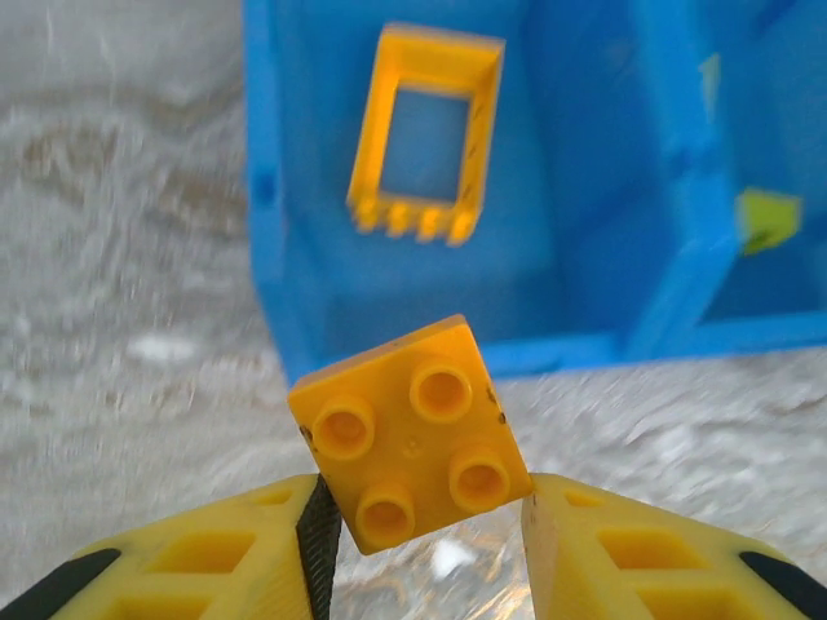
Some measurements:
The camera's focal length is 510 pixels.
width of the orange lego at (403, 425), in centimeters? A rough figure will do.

approximately 3cm

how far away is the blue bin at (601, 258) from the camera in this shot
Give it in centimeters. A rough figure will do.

approximately 23cm

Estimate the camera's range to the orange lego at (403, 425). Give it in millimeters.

approximately 81mm

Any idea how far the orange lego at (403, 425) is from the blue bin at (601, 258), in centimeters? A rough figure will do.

approximately 17cm

